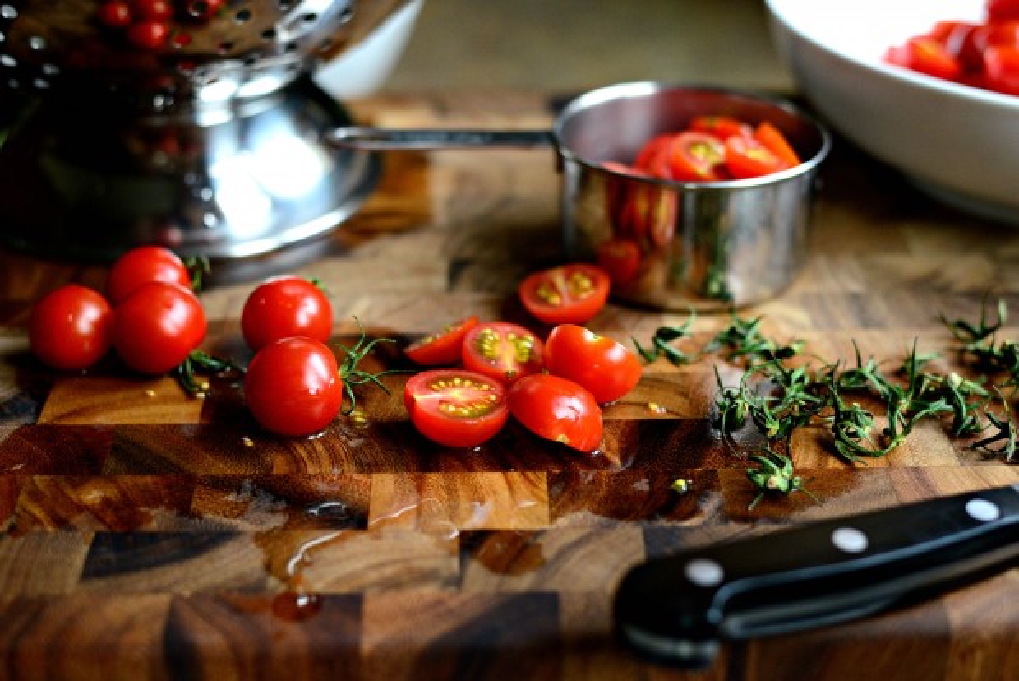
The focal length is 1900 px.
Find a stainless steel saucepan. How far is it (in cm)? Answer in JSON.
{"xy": [674, 216], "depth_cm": 58.2}
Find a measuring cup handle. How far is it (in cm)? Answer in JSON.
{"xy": [433, 138], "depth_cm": 63.0}
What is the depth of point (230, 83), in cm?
60.6
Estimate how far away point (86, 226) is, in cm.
61.7
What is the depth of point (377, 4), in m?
0.604
